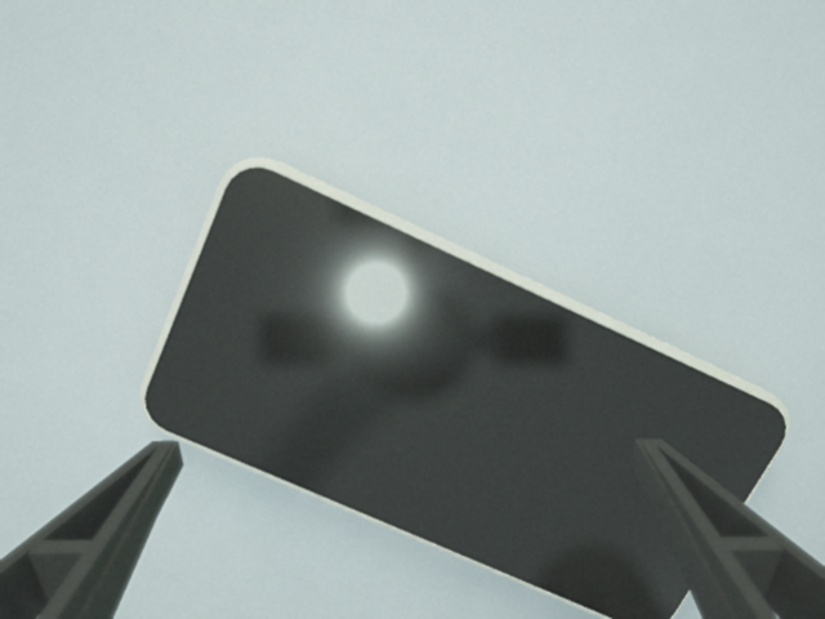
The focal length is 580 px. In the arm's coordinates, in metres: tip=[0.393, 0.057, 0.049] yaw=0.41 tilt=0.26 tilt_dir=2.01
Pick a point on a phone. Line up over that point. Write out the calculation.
Phone: pixel (441, 392)
Going straight down, the gripper lands at: (409, 377)
Offset right in the image: about 0.007 m
Offset up in the image: about -0.003 m
Image right, in the arm's axes = (cos(yaw), sin(yaw)) = (cos(0.41), sin(0.41)) = (0.917, 0.399)
Image up, in the arm's axes = (-sin(yaw), cos(yaw)) = (-0.399, 0.917)
Move = offset right * image right + offset up * image up = 0.007 * (0.917, 0.399) + (-0.003) * (-0.399, 0.917) = (0.008, 0.000) m
Target = tip + move = (0.393, 0.057) + (0.008, 0.000) = (0.401, 0.057) m
Distance to move = sqrt(0.008^2 + 0.000^2) = 0.008 m
Already lined up (within 0.02 m)? 0.008 < 0.02, so yes
